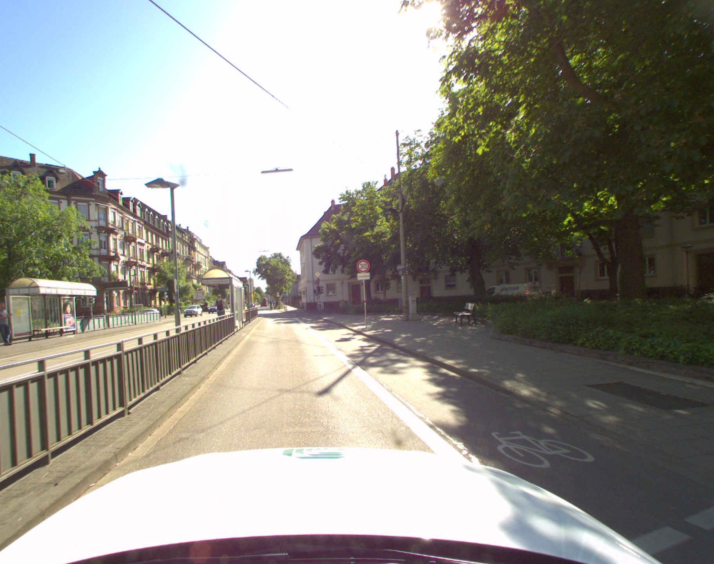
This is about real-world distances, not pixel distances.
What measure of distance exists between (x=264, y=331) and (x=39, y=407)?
50.9 feet

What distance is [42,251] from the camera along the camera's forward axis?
2858cm

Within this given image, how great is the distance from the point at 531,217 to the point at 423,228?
5.67 metres

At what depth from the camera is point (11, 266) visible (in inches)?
1014

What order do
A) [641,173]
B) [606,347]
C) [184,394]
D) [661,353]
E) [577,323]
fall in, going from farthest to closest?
1. [577,323]
2. [606,347]
3. [661,353]
4. [641,173]
5. [184,394]

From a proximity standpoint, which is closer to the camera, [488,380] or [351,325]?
[488,380]

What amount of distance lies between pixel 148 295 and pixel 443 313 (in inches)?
2203

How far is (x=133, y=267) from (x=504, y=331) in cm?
5821

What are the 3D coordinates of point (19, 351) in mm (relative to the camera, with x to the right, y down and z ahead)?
(-12688, 2554, 12619)

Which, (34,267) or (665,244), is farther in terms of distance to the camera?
(665,244)

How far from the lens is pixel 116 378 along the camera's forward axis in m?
4.31

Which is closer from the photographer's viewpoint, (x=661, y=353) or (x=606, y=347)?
(x=661, y=353)

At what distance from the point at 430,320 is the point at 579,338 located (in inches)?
410

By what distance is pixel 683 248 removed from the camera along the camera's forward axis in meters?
30.4

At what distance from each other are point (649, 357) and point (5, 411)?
870 centimetres

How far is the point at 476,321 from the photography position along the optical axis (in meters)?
15.9

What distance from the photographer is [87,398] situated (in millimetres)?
3632

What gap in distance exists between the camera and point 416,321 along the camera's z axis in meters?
19.3

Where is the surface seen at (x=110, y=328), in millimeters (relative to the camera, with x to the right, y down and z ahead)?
(-17115, 3161, 24211)

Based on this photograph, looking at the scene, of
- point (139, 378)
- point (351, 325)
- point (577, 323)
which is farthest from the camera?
point (351, 325)

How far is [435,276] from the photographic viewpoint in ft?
155

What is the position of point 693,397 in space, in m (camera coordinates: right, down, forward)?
(4.33, 1.51, 5.54)

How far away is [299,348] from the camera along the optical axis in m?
11.4
